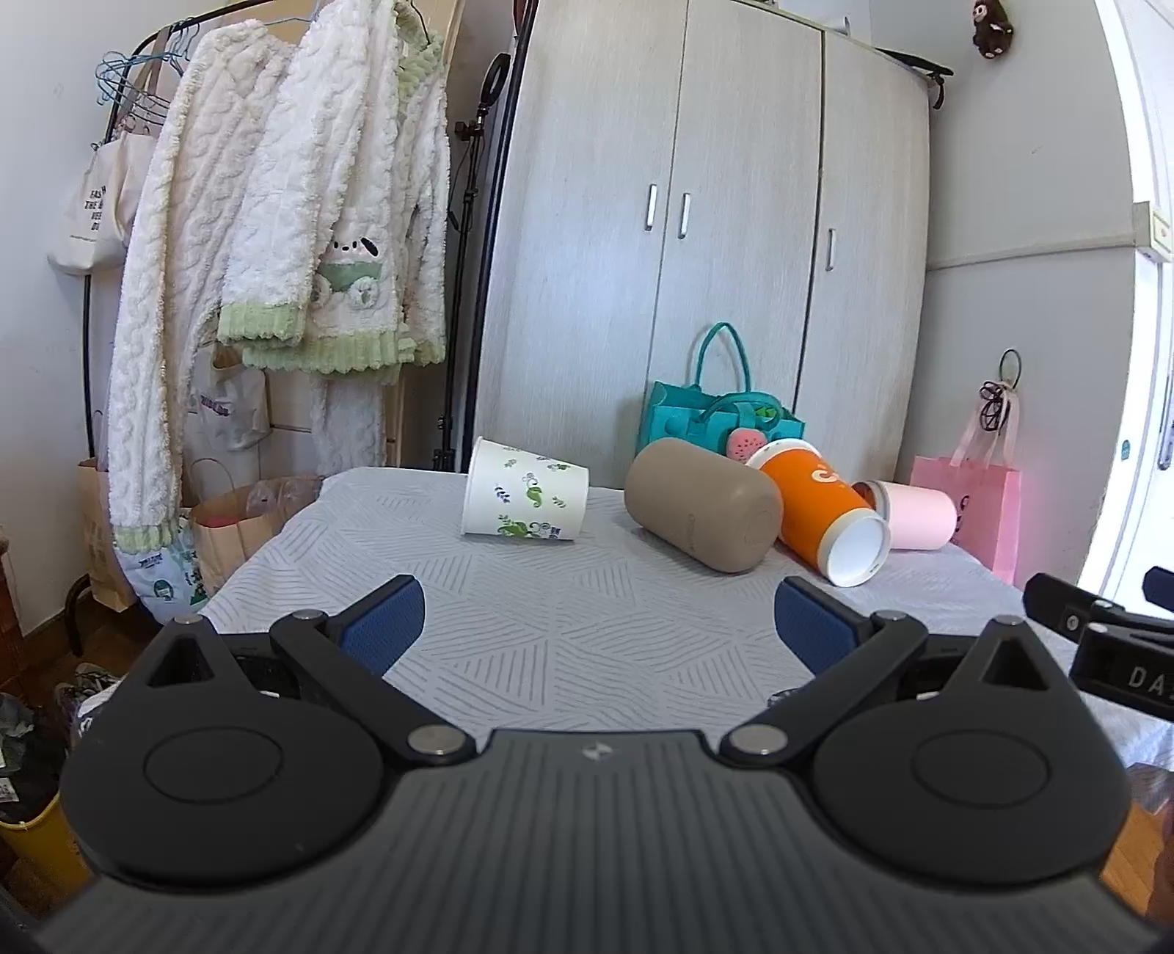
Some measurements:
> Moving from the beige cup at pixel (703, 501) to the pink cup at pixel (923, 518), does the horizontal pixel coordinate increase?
yes
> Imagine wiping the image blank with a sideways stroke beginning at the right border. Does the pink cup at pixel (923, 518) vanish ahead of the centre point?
yes
